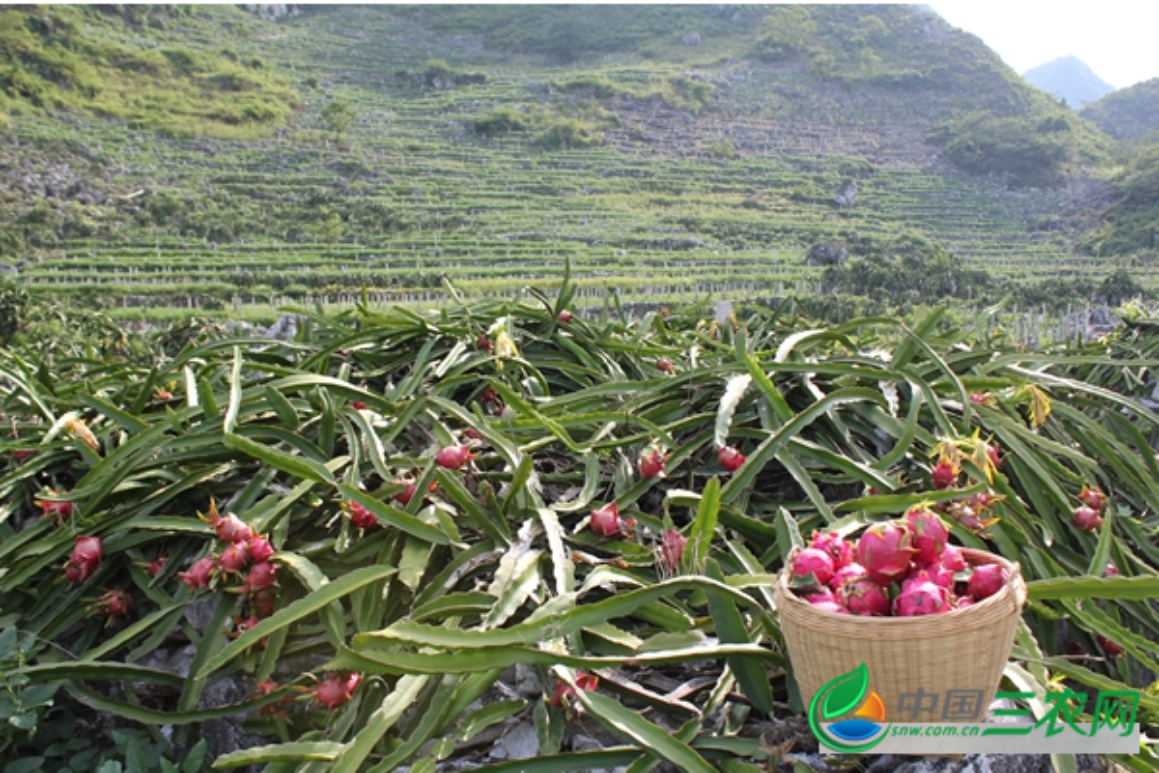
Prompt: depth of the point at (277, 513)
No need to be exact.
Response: 213 cm

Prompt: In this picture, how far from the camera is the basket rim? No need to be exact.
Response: 147 cm

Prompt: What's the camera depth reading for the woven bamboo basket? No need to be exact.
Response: 149 cm

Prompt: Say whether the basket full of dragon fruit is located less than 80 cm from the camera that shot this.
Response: no

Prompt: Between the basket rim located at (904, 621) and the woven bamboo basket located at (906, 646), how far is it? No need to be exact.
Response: 5 cm

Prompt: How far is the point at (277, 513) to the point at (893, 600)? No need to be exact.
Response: 134 cm

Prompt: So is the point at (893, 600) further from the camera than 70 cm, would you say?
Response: yes

